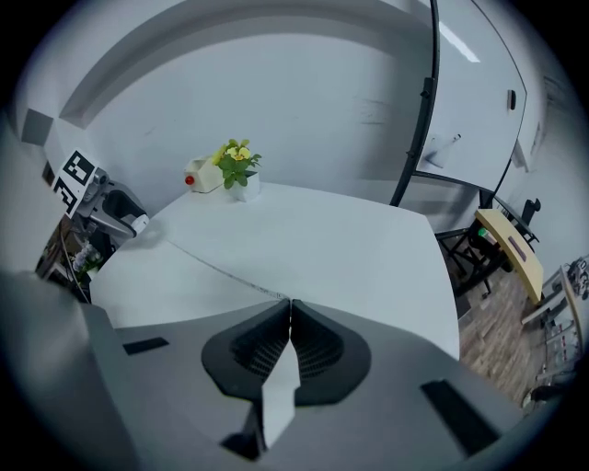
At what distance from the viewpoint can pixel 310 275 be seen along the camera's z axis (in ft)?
0.667

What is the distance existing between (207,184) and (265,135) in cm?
32.5

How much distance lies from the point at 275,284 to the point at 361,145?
72.5cm

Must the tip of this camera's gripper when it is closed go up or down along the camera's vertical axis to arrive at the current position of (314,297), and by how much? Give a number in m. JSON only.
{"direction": "down", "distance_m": 0.035}

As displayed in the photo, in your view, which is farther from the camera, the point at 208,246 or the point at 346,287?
the point at 208,246

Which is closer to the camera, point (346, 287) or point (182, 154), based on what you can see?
point (346, 287)

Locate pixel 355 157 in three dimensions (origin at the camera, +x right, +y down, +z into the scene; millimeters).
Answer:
(304, -384, 623)

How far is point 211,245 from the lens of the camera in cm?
25.2

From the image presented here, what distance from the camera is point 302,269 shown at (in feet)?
0.691

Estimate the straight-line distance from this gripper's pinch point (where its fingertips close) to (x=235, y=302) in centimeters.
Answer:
11.2

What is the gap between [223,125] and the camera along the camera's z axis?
45.9 centimetres

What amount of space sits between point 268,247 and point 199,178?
361 mm

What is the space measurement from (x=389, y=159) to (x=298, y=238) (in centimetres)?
75.5

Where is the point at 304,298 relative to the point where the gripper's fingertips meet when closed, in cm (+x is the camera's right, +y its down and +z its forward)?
(1.8, 3.6, 7.2)

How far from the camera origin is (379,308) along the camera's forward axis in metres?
0.159

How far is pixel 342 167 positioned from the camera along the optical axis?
2.163 ft

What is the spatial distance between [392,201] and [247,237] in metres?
0.529

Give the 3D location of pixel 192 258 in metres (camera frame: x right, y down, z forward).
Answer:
(-0.198, 0.048, 0.230)

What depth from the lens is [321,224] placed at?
0.286 metres

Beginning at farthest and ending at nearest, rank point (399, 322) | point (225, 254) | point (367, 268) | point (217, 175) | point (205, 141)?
point (205, 141)
point (217, 175)
point (225, 254)
point (367, 268)
point (399, 322)

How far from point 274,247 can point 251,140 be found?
53.9 cm

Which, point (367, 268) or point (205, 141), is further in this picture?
point (205, 141)

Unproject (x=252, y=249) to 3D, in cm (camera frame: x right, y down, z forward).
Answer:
(-7.8, 3.0, 24.3)

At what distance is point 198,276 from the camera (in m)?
0.201

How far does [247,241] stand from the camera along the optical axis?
0.258 m

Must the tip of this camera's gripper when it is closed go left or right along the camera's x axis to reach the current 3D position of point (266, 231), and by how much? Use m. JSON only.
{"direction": "left", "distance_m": 0.052}

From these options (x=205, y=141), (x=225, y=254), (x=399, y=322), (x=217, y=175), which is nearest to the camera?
(x=399, y=322)
